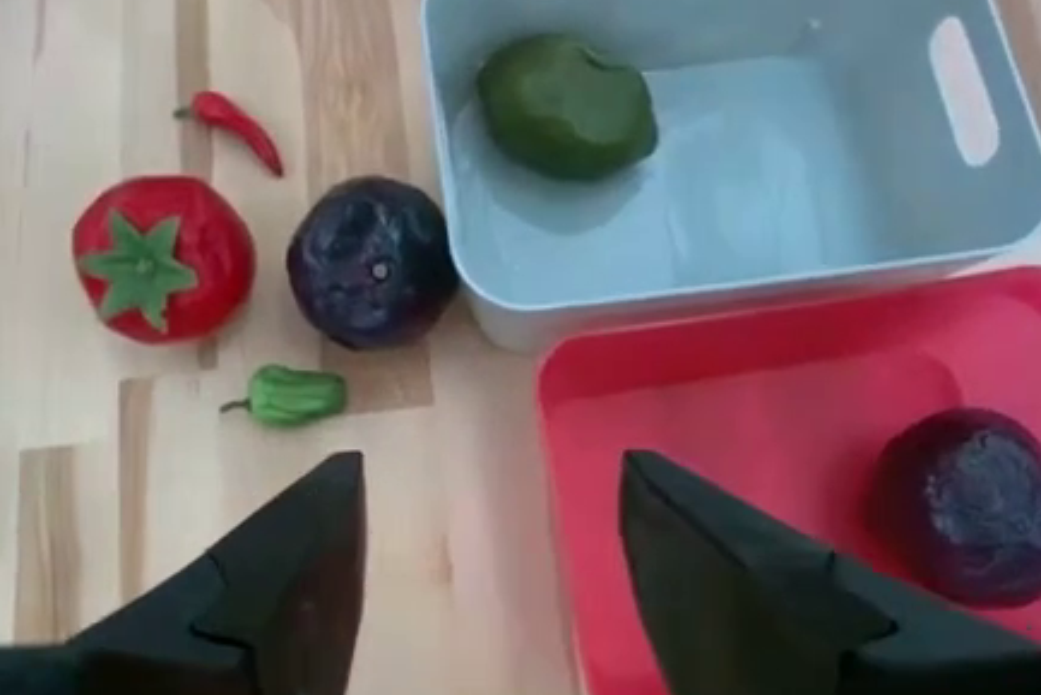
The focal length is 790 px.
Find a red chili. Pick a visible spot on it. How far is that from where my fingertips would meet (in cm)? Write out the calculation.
Where the fingertips would meet: pixel (498, 491), depth ≈ 10.9 cm
Red chili: pixel (236, 131), depth ≈ 35.4 cm
Forward = object depth − fingertip depth = 35.4 − 10.9 = 24.5 cm
Right of the fingertips ≈ -9.5 cm
Down from the fingertips ≈ -12.1 cm
Distance = √(forward² + right² + down²) = √(24.5² + (-9.5)² + (-12.1)²) = 28.9 cm
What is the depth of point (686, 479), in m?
0.095
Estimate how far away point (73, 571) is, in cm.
31.5
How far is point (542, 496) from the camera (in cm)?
31.2
